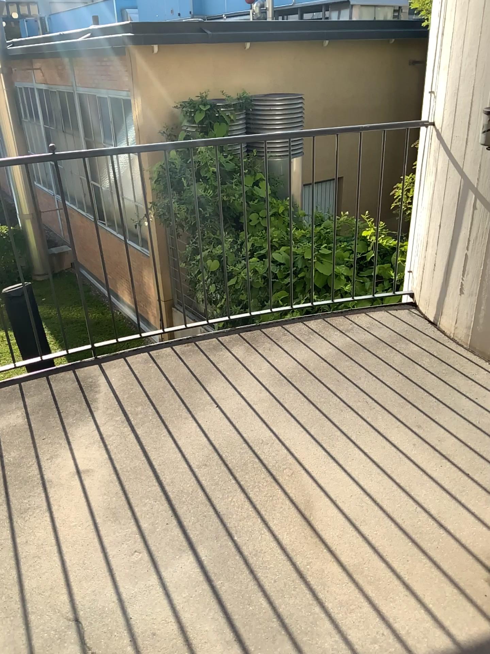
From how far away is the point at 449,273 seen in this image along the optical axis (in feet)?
9.27

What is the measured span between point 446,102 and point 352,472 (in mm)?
1857

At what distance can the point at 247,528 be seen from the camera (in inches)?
70.9

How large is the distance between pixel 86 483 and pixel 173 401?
59cm

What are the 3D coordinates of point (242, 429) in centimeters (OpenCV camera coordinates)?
(-1, 43, 228)

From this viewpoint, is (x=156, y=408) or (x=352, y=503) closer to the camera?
(x=352, y=503)

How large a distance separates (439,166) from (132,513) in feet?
7.37

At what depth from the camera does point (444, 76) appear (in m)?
2.69

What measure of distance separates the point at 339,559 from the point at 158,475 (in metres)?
0.73

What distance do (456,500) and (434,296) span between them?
141 cm

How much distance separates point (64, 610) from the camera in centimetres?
155

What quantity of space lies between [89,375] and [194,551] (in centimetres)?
123

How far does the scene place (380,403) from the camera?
2.41 metres

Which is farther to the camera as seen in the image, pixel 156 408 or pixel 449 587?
pixel 156 408

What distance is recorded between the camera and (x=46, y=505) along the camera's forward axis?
191 centimetres

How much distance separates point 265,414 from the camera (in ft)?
7.76

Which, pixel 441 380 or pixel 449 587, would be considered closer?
pixel 449 587

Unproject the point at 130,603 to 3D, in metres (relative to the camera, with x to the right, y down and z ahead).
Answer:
(-0.33, 0.80, 1.56)

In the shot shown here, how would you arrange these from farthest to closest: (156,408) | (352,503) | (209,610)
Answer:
(156,408) → (352,503) → (209,610)

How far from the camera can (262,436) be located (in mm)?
2229

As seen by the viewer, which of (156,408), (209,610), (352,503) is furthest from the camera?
(156,408)

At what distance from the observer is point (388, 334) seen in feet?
9.69

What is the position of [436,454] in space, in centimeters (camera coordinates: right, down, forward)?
(73, 50, 210)
